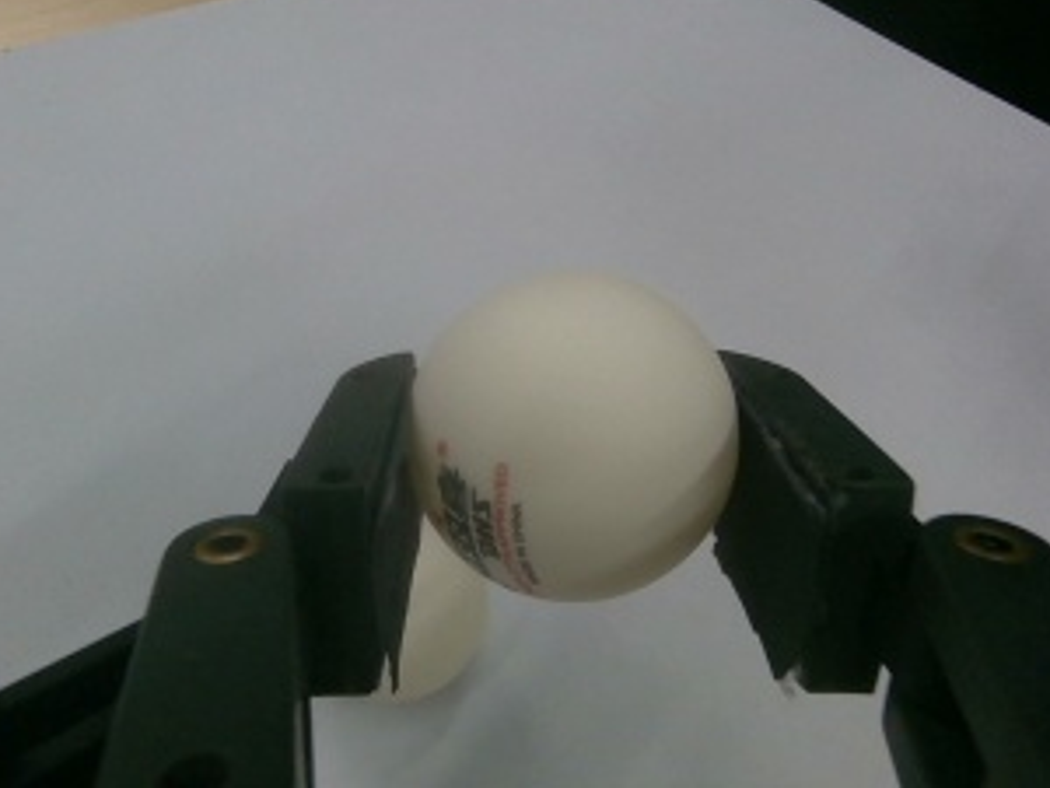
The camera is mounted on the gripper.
Width-wise, the held ball @ (575, 432) comes in at 3 centimeters.
The depth of the held ball @ (575, 432) is 6 centimeters.
